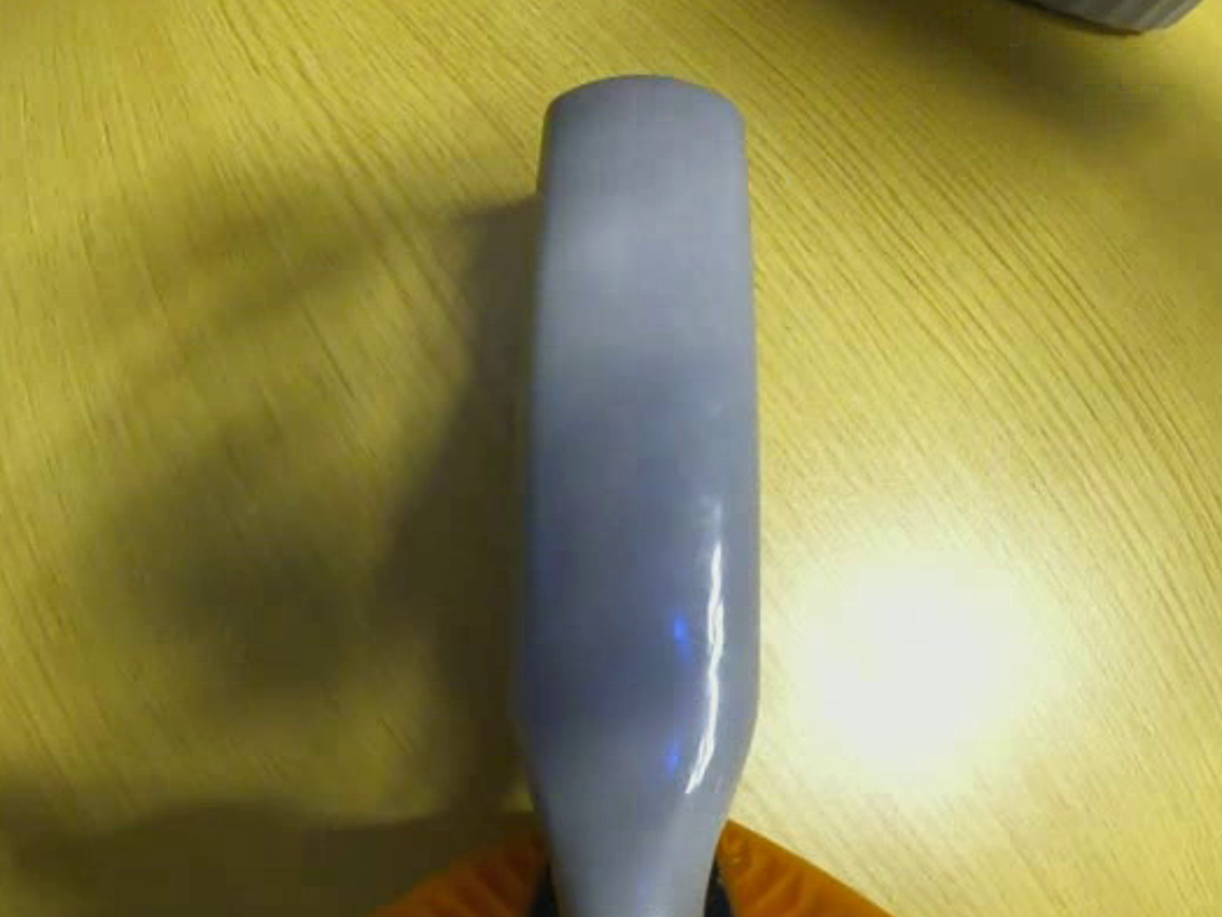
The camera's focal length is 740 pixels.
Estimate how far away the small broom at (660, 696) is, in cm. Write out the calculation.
Real span ≈ 3.3 cm
Edges: (516, 696), (759, 696)
Span in pixels = 759 − 516 = 243 px
Depth = focal length × real span / span in pixels = 740 × 3.3 / 243 = 10.0 cm
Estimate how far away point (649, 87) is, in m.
0.11
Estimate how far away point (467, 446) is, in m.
0.12
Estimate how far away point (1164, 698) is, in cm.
13.3
